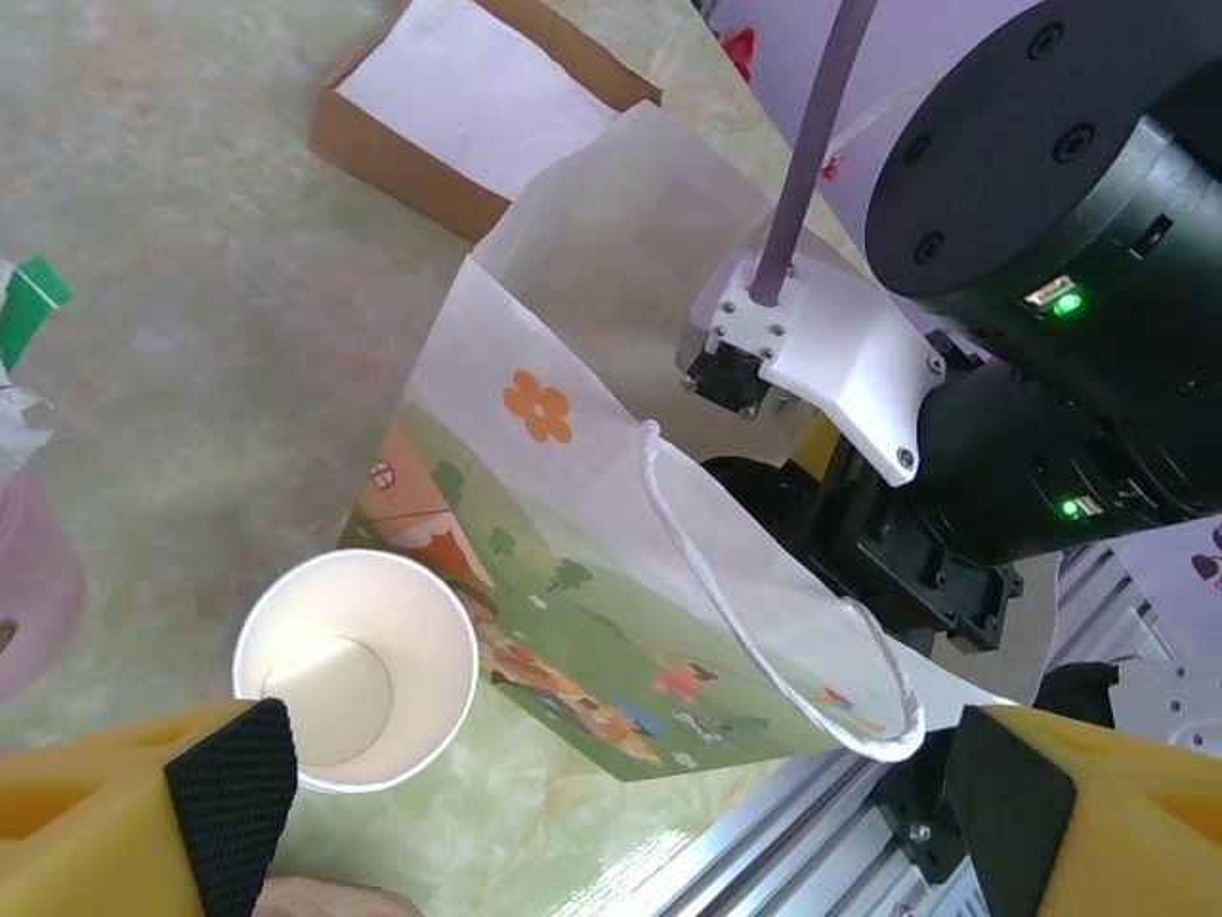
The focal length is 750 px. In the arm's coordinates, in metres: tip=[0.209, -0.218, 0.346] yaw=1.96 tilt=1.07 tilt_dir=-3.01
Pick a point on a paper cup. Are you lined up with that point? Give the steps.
Paper cup: at (363, 640)
Spot straight below the gripper: (320, 815)
Offset right in the image ≈ 0.002 m
Offset up in the image ≈ 0.079 m
Image right, in the arm's axes = (cos(yaw), sin(yaw)) = (cos(1.96), sin(1.96)) = (-0.379, 0.925)
Image up, in the arm's axes = (-sin(yaw), cos(yaw)) = (-0.925, -0.379)
Move = offset right × image right + offset up × image up = 0.002 × (-0.379, 0.925) + 0.079 × (-0.925, -0.379) = (-0.074, -0.028) m
New position = tip + move = (0.209, -0.218) + (-0.074, -0.028) = (0.135, -0.246) m
Distance to move = √((-0.074)² + (-0.028)²) = 0.079 m
Lined up (within 0.02 m)? 0.079 ≥ 0.02, so no
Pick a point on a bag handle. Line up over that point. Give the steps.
Bag handle: at (888, 749)
Spot straight below the gripper: (320, 815)
Offset right in the image ≈ 0.134 m
Offset up in the image ≈ 0.013 m
Image right, in the arm's axes = (cos(yaw), sin(yaw)) = (cos(1.96), sin(1.96)) = (-0.379, 0.925)
Image up, in the arm's axes = (-sin(yaw), cos(yaw)) = (-0.925, -0.379)
Move = offset right × image right + offset up × image up = 0.134 × (-0.379, 0.925) + 0.013 × (-0.925, -0.379) = (-0.063, 0.119) m
New position = tip + move = (0.209, -0.218) + (-0.063, 0.119) = (0.146, -0.099) m
Distance to move = √((-0.063)² + 0.119²) = 0.135 m
Lined up before the move (within 0.02 m)? 0.135 ≥ 0.02, so no
